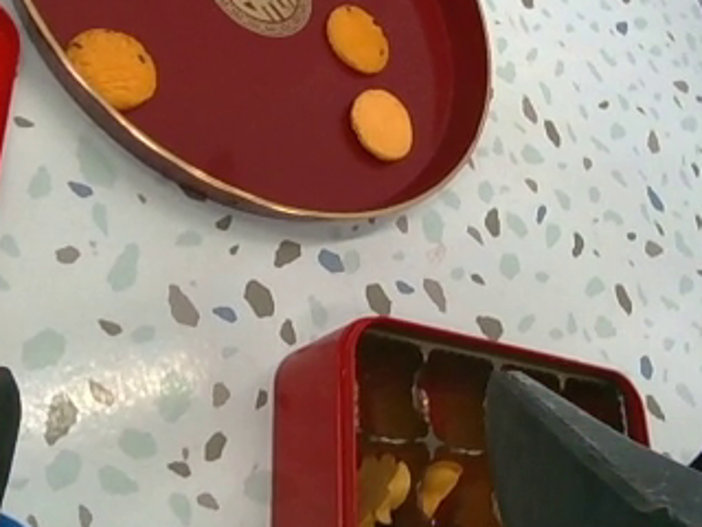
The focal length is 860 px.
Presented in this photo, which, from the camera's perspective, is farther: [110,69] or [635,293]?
[635,293]

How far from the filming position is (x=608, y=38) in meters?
0.68

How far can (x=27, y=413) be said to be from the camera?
1.055 feet

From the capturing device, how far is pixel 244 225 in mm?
411

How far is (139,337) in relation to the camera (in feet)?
1.18

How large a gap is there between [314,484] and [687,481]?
0.26 m

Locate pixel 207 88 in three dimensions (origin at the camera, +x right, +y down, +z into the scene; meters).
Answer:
(-0.072, -0.087, 0.422)

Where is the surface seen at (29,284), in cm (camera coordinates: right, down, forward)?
(-13.0, 0.8, 33.9)

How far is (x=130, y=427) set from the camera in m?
0.34

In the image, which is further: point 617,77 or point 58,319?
point 617,77

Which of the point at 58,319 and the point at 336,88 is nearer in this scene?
the point at 58,319

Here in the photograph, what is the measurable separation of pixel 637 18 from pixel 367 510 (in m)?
0.52

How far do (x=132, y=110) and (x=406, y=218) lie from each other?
16.4 centimetres

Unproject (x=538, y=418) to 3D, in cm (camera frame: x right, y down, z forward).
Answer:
(2.6, 2.1, 12.1)

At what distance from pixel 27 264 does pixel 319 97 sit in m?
0.19

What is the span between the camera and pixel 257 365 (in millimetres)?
389

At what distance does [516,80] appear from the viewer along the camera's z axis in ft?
1.92

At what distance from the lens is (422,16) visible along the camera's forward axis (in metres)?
0.54

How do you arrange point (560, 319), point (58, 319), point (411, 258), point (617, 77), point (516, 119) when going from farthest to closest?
1. point (617, 77)
2. point (516, 119)
3. point (560, 319)
4. point (411, 258)
5. point (58, 319)

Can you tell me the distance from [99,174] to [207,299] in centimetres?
7.4

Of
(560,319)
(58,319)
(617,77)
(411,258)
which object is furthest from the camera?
(617,77)

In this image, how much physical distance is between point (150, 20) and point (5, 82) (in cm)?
8.7

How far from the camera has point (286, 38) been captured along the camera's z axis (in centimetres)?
46.5
